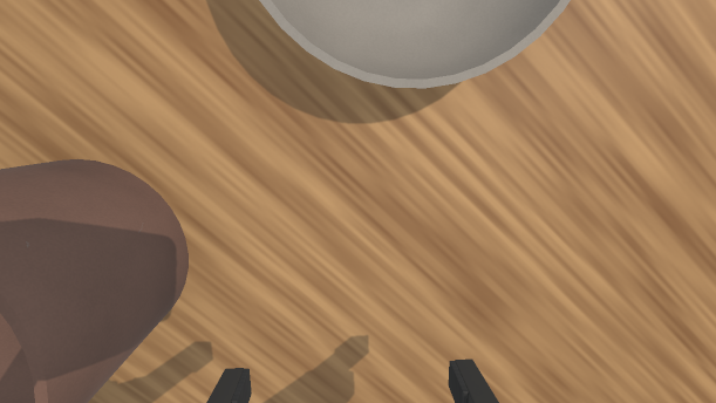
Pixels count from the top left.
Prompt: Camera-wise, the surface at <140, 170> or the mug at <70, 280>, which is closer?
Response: The mug at <70, 280>

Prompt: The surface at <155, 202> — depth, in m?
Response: 0.154 m

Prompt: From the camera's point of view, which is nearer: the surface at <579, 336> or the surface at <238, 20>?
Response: The surface at <238, 20>

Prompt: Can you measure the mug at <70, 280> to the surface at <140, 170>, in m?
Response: 0.070 m

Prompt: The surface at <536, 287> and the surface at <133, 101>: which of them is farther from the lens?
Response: The surface at <536, 287>

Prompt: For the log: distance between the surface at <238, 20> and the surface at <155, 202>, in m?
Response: 0.083 m

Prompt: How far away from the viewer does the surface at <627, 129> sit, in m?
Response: 0.164 m

